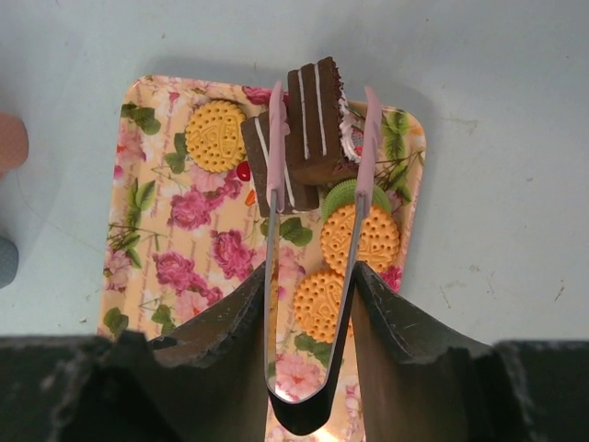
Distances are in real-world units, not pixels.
distance the spot at (447, 75) to the spot at (311, 346) - 19.9 centimeters
the spot at (194, 121) camera depth - 28.0 centimeters
measured depth of the spot at (353, 52) - 25.5 centimeters
the spot at (311, 346) depth - 27.6 centimeters
the spot at (261, 301)/the spot at (66, 277) closer to camera - the spot at (261, 301)
distance between the spot at (261, 301) and the spot at (353, 52) - 20.3 centimeters
the spot at (462, 285) depth from viewpoint - 24.8 centimeters
